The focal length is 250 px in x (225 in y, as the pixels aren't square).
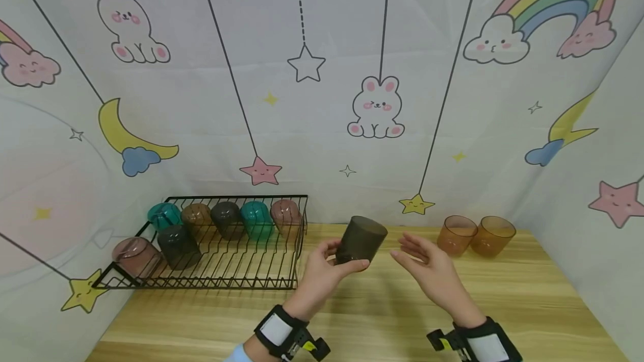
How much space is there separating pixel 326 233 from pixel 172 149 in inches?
18.07

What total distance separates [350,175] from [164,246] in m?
0.473

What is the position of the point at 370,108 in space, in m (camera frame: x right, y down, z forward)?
(0.098, -0.161, 0.497)

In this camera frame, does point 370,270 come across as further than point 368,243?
Yes

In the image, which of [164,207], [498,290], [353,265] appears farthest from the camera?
[164,207]

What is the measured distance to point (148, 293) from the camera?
0.583 meters

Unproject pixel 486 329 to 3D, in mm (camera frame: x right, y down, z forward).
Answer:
(226, 227, 339)

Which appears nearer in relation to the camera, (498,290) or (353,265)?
(353,265)

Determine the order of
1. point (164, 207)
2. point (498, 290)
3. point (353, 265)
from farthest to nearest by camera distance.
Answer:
point (164, 207)
point (498, 290)
point (353, 265)

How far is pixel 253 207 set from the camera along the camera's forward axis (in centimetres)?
68.3

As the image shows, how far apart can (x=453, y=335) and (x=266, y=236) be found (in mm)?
462

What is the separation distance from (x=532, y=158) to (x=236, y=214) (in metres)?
0.709

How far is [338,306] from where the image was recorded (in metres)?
0.543

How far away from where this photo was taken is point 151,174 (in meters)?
0.651

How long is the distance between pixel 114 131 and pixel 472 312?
2.531 feet

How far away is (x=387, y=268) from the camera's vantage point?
644 millimetres

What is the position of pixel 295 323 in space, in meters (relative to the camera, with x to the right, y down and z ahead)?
(-0.039, 0.233, 0.369)

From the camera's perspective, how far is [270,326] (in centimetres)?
36.0

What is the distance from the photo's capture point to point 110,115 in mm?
545

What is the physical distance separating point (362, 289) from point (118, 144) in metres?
0.666

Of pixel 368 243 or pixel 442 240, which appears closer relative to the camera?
pixel 368 243

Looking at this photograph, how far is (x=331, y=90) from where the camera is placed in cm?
48.9

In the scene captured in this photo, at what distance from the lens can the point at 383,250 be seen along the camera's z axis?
733 mm
